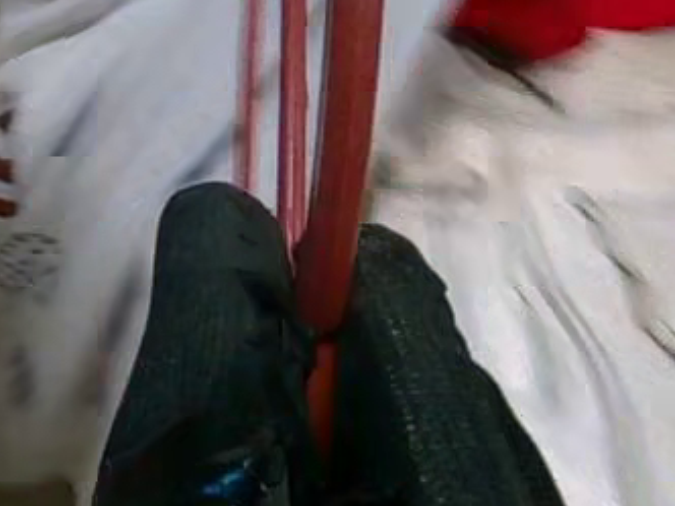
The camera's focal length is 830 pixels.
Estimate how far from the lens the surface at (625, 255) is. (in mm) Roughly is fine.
363mm.
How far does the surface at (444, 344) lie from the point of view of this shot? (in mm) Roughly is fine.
73mm.
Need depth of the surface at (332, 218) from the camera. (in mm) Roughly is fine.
73mm.
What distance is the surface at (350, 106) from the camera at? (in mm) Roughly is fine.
70mm.
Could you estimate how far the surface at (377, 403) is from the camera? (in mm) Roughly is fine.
68mm.
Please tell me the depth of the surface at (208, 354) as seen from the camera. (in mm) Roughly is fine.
64mm.
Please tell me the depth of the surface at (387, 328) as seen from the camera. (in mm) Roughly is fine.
73mm.
